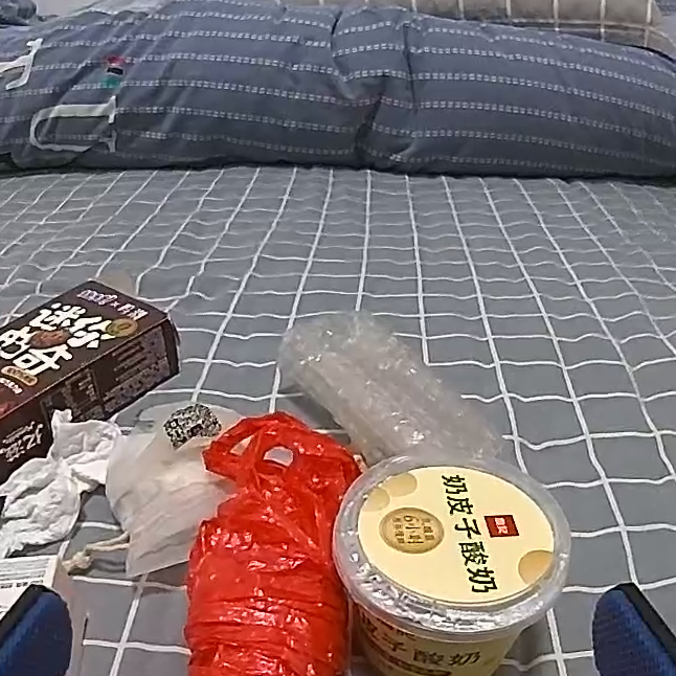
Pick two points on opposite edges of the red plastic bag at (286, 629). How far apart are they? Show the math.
Physical span ≈ 5.8 cm
Endpoints: (185, 624), (346, 633)
Span in the image = √((346 - 185)² + (633 - 624)²) = 161 px
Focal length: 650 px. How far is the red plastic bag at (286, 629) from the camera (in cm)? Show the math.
Distance = focal length × physical span / span in the image = 650 × 5.8 / 161 = 23.4 cm
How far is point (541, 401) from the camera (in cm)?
40.1
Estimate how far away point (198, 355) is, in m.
0.440
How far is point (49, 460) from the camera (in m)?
0.343
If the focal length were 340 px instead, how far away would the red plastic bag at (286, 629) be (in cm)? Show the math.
Distance = focal length × physical span / span in the image = 340 × 5.8 / 161 = 12.2 cm
